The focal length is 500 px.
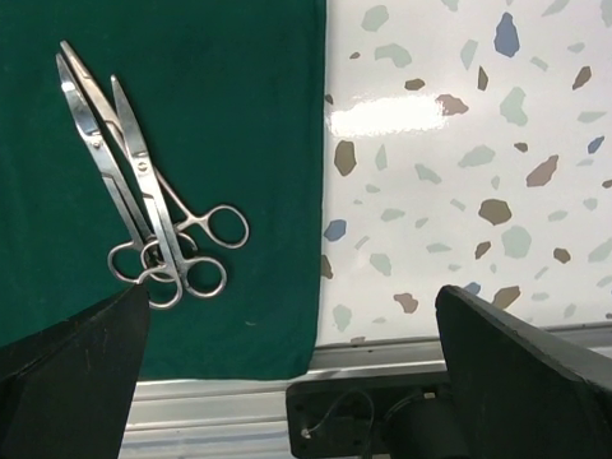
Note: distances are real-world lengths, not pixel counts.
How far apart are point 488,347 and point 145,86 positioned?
0.711 ft

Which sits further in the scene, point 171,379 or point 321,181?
point 171,379

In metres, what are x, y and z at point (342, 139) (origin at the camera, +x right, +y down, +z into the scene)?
(0.020, -0.050, 0.279)

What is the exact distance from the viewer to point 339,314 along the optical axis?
0.33 meters

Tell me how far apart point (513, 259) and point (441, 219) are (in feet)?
0.19

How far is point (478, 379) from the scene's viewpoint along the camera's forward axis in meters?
0.12

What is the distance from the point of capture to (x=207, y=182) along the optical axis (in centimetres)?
28.2

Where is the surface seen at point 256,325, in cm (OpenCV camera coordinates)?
(-3.2, 6.3, 32.7)

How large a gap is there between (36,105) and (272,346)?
200mm

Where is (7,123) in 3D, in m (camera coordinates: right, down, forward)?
(-0.159, -0.057, 0.263)

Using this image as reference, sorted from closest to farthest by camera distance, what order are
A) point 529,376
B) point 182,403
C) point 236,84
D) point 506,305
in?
1. point 529,376
2. point 236,84
3. point 506,305
4. point 182,403

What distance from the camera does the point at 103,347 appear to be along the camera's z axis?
4.46 inches

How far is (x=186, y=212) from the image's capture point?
11.29 inches

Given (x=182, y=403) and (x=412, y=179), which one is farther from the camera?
(x=182, y=403)

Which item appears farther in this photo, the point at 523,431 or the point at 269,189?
the point at 269,189

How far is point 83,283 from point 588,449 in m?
0.29

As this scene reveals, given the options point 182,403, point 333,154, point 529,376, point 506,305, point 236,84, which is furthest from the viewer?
point 182,403

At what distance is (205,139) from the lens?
0.891 ft

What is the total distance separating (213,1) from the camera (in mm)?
243

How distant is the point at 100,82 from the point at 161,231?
86mm

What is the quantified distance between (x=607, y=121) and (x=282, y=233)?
0.19 m

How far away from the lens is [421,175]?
29.0 centimetres

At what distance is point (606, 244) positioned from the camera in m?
0.32
